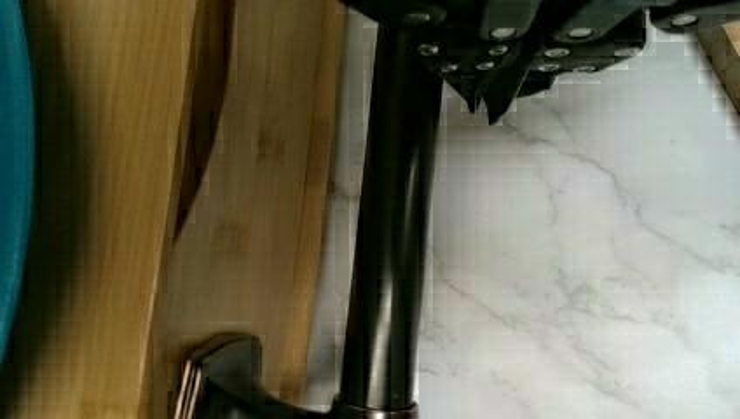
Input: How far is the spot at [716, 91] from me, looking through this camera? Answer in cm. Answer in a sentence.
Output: The depth is 22.5 cm.
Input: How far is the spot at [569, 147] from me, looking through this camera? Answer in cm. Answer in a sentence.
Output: The depth is 23.2 cm.
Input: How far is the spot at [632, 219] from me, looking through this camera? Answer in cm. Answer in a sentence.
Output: The depth is 22.4 cm.
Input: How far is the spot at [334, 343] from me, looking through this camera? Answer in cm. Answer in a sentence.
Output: The depth is 23.7 cm.
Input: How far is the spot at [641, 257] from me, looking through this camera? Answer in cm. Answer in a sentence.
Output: The depth is 22.2 cm.
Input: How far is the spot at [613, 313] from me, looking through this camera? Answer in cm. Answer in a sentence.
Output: The depth is 22.1 cm.
